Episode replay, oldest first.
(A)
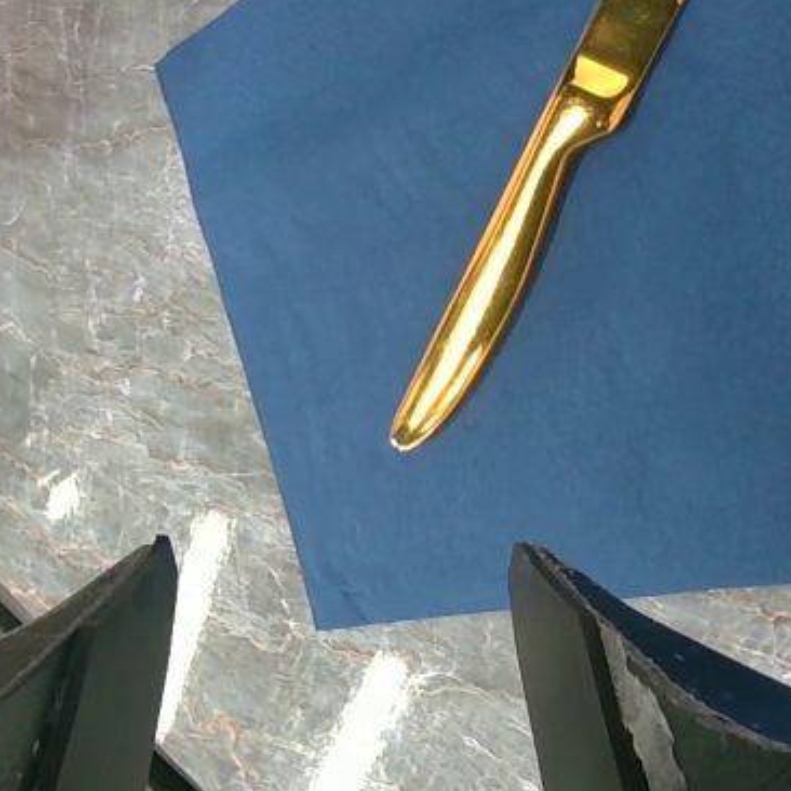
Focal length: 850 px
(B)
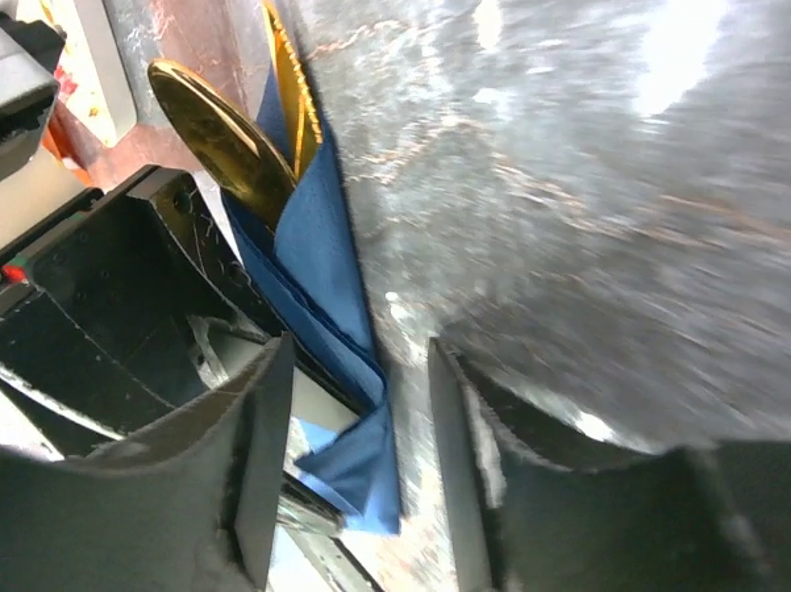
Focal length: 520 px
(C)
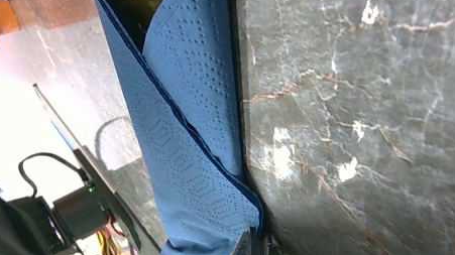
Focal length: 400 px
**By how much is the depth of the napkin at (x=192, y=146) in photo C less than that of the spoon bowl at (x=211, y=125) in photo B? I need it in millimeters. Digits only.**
25

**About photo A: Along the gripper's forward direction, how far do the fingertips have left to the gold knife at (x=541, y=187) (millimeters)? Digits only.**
107

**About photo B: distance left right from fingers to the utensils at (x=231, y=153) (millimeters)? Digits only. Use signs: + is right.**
-42

